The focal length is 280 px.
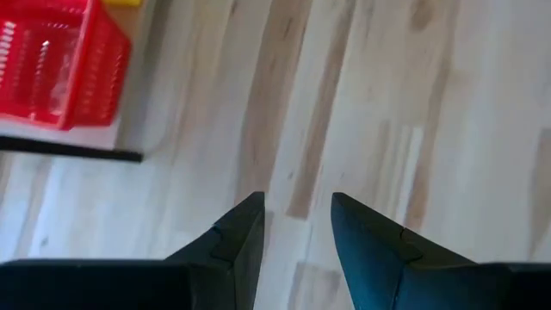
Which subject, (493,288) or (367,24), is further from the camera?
(367,24)

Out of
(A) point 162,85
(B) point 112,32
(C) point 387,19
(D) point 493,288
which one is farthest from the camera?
(A) point 162,85

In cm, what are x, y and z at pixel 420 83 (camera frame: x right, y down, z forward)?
(13.6, -7.1, 26.5)

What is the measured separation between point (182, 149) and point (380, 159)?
206 millimetres

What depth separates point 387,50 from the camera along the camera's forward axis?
0.894 feet

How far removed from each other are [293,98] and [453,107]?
151 millimetres

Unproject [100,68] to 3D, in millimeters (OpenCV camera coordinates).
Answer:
(-151, -76, 234)

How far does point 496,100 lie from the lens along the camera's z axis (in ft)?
0.826

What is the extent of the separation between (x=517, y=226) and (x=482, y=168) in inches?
2.26

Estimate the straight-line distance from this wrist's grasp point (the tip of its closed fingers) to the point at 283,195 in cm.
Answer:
17.1

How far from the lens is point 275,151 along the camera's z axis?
0.934 ft

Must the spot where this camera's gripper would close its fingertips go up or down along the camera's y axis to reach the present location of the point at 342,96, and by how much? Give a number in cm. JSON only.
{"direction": "up", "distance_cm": 8.0}

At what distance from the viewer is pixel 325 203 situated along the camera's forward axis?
0.272 m

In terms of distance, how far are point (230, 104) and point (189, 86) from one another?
53 millimetres

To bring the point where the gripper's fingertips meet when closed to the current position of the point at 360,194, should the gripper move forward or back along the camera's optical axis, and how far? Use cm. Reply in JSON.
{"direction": "forward", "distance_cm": 15.7}

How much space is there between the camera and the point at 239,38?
301 millimetres

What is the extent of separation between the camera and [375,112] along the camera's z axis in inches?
10.62

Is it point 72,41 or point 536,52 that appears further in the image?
point 72,41

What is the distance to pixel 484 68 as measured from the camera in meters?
0.256

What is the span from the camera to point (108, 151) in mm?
266

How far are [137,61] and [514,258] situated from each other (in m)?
0.399

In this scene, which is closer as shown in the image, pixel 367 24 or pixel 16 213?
pixel 367 24

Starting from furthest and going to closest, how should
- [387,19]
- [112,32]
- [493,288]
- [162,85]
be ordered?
1. [162,85]
2. [387,19]
3. [112,32]
4. [493,288]

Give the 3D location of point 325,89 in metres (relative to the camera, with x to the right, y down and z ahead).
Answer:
(0.048, -0.068, 0.280)

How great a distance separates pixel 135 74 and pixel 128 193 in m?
0.130

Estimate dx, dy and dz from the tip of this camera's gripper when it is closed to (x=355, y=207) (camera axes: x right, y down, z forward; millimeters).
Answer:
(15, -3, -21)

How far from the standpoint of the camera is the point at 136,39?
0.274 meters
